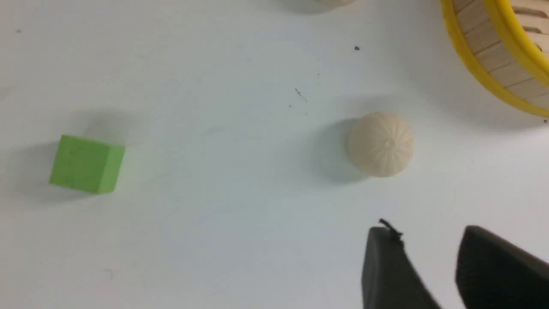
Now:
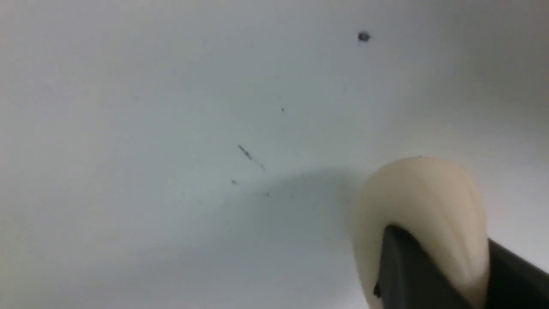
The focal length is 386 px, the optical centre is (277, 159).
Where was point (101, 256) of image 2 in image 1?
[209, 149]
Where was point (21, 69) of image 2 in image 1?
[183, 46]
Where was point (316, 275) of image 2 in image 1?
[321, 165]
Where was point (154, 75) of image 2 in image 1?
[254, 59]
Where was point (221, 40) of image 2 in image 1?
[289, 48]
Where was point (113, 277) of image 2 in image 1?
[213, 161]
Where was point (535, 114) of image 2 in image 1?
[418, 98]
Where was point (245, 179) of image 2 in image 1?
[291, 114]
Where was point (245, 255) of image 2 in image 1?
[287, 153]
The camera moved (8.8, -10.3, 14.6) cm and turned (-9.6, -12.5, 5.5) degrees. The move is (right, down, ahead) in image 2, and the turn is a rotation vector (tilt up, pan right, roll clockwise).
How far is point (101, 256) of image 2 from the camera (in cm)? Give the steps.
Match in image 1: (209, 149)
Lens distortion: small
With the camera's turn undone = (209, 149) rotated by (9.6, 12.5, -5.5) degrees = (290, 86)
Shift in x = 290 − 101 = 189 px
Pixels from centre = 290 − 277 = 13 px
Depth = (focal length × move right − pixels from centre × move ahead) ÷ shift = (386 × 8.8 − 13 × 14.6) ÷ 189 = (3396.8 − 189.8) ÷ 189 = 3207 ÷ 189 = 17.0 cm
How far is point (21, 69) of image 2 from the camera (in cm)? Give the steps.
Match in image 1: (183, 46)
Lens distortion: small
With the camera's turn undone = (183, 46) rotated by (9.6, 12.5, -5.5) degrees = (252, -18)
Shift in x = 252 − 21 = 231 px
Pixels from centre = 252 − 277 = -25 px
Depth = (focal length × move right − pixels from centre × move ahead) ÷ shift = (386 × 8.8 − (-25) × 14.6) ÷ 231 = (3396.8 − (-365)) ÷ 231 = 3761.8 ÷ 231 = 16.3 cm
